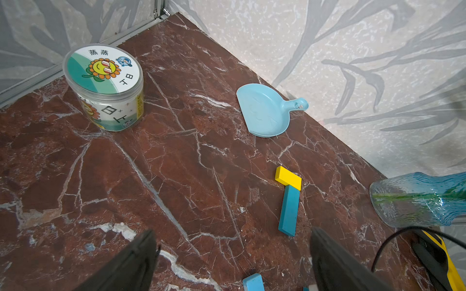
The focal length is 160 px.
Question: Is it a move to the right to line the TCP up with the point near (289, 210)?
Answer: yes

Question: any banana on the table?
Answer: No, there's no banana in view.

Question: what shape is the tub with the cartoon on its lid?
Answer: Short, wide cylinder

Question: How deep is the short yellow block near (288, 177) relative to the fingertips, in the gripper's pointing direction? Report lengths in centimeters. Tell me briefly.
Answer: Something like 22.9 cm.

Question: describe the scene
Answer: A dark reddish-brown marble-look surface with pale veins holds a round tub, a light blue dustpan-like scoop and a few small yellow and blue blocks. A translucent teal container and a black and yellow object sit at the right edge, and a leaf-patterned wall or panel runs behind. Dark, blurry gripper parts show along the bottom.

